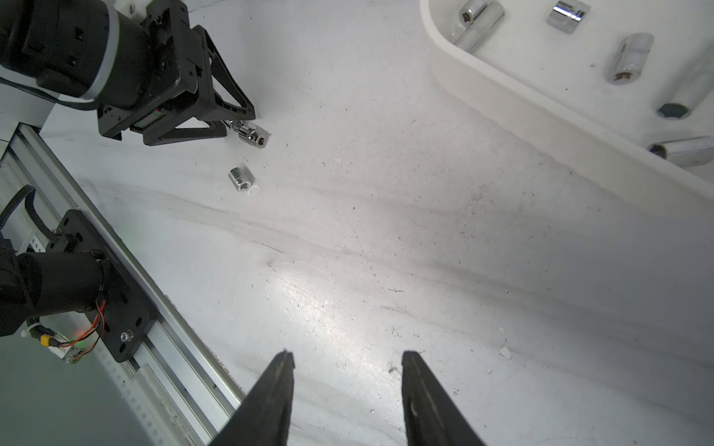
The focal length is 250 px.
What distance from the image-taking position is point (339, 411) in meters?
0.219

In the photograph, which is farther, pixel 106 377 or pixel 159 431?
pixel 106 377

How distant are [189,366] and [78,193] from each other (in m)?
0.278

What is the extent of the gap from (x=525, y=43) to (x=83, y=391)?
58.0 centimetres

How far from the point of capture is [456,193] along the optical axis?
0.697ft

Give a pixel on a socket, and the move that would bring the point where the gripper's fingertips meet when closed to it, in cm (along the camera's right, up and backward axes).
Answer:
(242, 180), offset (-11.0, 9.2, -16.4)

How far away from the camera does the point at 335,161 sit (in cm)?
24.5

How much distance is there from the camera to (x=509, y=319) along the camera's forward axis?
19.3 centimetres

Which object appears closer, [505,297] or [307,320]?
[505,297]

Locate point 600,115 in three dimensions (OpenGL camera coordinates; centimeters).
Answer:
(19.0, 7.6, -18.8)

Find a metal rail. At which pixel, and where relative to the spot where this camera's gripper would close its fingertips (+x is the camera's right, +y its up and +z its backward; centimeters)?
(174, 339), offset (-19.1, -6.8, -17.9)

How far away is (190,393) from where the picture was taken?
26.2 centimetres

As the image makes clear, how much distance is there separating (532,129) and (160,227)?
0.376 m

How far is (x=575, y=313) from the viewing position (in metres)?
0.182

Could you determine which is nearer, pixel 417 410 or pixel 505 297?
pixel 417 410

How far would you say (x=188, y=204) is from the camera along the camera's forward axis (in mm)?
289

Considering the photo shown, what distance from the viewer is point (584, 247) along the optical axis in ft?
0.605

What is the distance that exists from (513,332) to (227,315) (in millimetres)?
262

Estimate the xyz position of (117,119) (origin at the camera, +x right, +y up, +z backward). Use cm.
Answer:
(-16.7, 7.0, -18.1)
